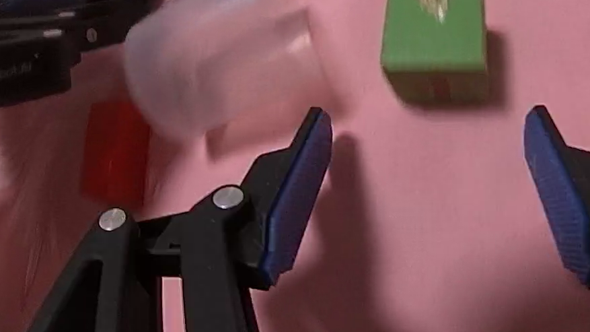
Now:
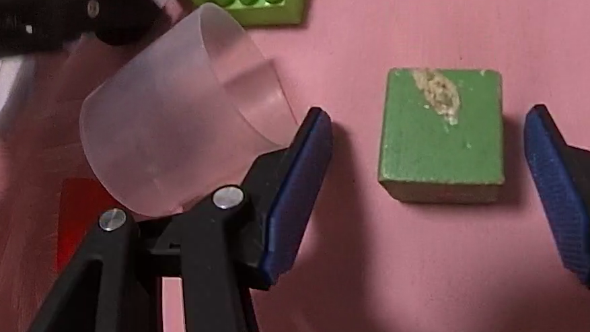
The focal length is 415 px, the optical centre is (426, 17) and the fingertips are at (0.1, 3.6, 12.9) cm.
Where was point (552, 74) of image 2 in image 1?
out of view
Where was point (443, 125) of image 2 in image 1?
[434, 18]
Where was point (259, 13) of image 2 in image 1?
out of view
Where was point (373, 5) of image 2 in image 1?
out of view
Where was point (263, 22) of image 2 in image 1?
out of view
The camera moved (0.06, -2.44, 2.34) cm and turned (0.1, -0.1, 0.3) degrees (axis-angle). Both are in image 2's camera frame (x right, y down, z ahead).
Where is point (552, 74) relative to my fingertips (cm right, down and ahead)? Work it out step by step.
In image 1: out of view, so can't triangulate
Depth ~ 12.2 cm
Right of the camera ~ 3.9 cm
Down from the camera ~ 1.7 cm
From the fingertips = (right, down, depth) - fingertips = (3.9, 1.7, 12.2) - (0.1, 3.6, 12.9) = (3.8, -1.9, -0.7) cm
Would closing now pinch that exact spot? no
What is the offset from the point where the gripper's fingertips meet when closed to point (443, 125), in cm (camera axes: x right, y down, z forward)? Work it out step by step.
In image 1: (434, 18)
Lens distortion: small
With the camera's turn undone = (434, 18) rotated by (-0.1, 0.1, -0.3) degrees = (435, 19)
Disparity in y = 19 - 125 = -106 px
Pixels from centre = 19 - 17 = 2 px
Depth = (focal length * move down - pixels from centre * move ahead) / disparity = (415 * (-2.44) - 2 * 2.34) / (-106) = (-1012.6 - 4.68) / (-106) = -1017.28 / (-106) = 9.6 cm
Right of the camera = (x - centre x) * depth / focal length = (443 - 426) * 9.6 / 415 = 0.4 cm
Down from the camera = (y - centre y) * depth / focal length = (125 - 17) * 9.6 / 415 = 2.5 cm
From the fingertips = (right, down, depth) - fingertips = (0.4, 2.5, 9.6) - (0.1, 3.6, 12.9) = (0.3, -1.1, -3.3) cm
Would closing now pinch that exact spot? no
